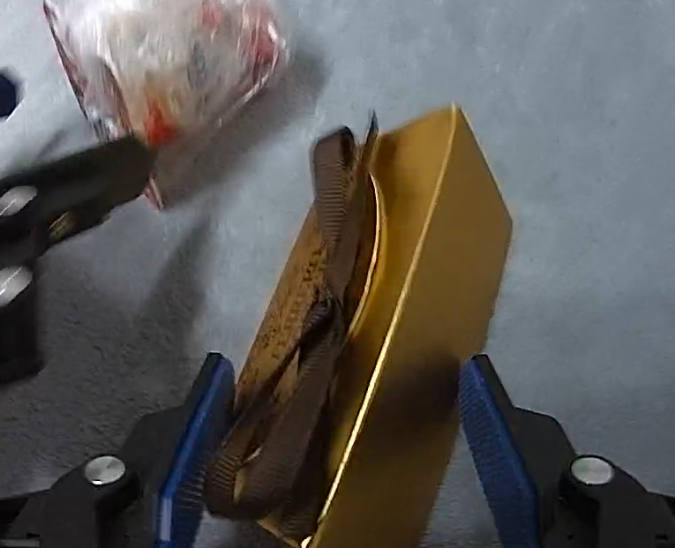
Of pixel (425, 50) and the brown ribbon at pixel (311, 317), is the latter farther from the camera?
No.
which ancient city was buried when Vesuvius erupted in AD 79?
Pompeii
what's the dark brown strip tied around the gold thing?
a ribbon
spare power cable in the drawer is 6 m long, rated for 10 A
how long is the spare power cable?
6 m
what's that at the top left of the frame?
something in a clear and red plastic wrapper
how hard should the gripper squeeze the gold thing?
gently, so it doesn't dent
